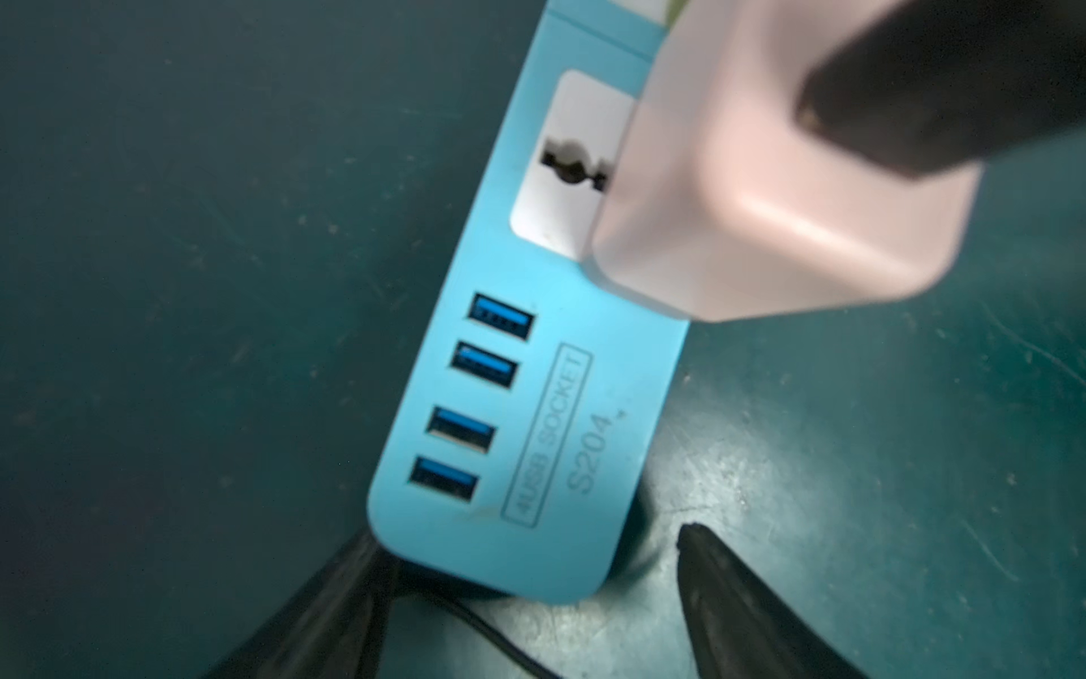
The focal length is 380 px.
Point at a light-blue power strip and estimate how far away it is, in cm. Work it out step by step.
Pixel: (511, 465)
Opposite edges: (452, 261), (683, 339)
Size in the image = sqrt((683 - 452)^2 + (339 - 261)^2) = 244 px
True size: about 4.9 cm
Distance from the camera = focal length * true size / size in the image = 380 * 4.9 / 244 = 7.6 cm
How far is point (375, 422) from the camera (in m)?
0.098
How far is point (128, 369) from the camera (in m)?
0.093
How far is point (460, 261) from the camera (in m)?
0.074
